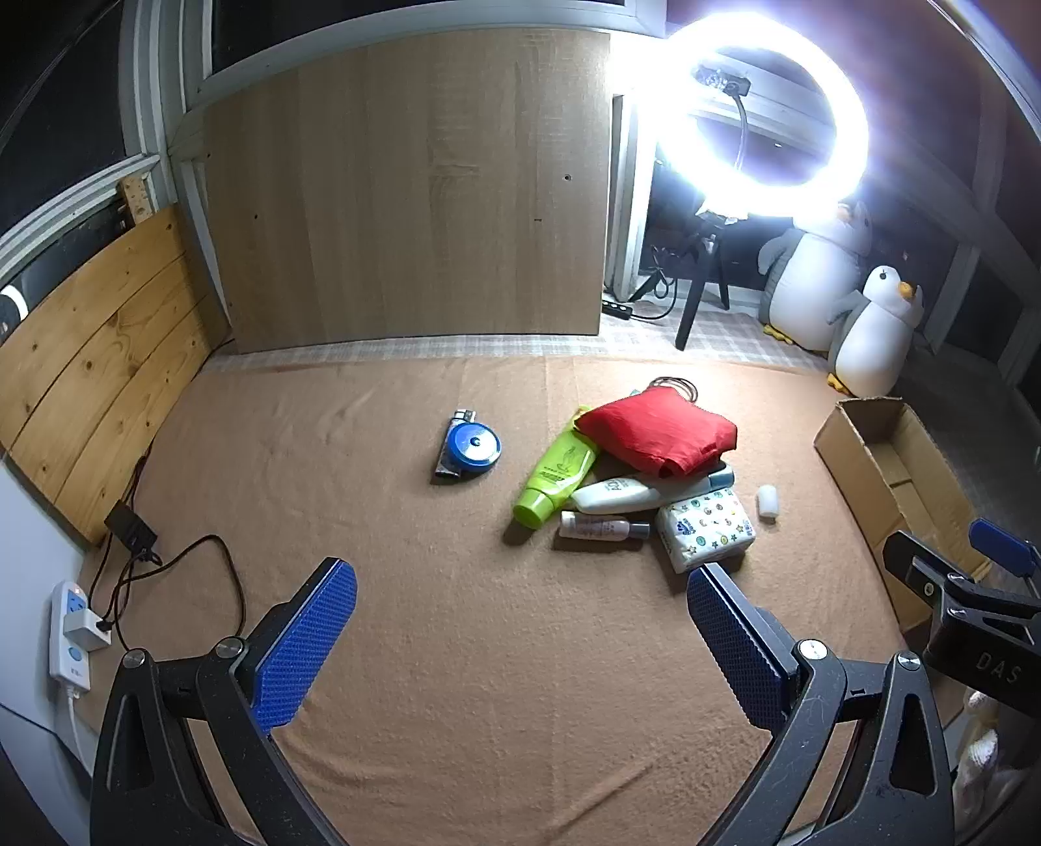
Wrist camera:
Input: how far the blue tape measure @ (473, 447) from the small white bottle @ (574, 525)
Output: ~11.5 cm
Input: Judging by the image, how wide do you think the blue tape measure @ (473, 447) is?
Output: ~4.9 cm
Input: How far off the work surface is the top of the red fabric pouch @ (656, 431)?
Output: ~6.0 cm
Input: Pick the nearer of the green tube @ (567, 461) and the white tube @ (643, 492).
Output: the white tube
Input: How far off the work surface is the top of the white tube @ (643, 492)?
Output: ~3.6 cm
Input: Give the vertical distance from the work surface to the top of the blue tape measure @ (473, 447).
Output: ~2.4 cm
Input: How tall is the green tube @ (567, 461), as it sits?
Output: ~2.5 cm
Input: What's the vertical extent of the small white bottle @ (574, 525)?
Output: ~2.0 cm
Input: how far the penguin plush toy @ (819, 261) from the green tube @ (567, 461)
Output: ~49.0 cm
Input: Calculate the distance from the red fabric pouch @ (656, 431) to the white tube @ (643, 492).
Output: ~5.6 cm
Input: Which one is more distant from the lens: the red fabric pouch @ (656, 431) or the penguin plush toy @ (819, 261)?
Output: the penguin plush toy
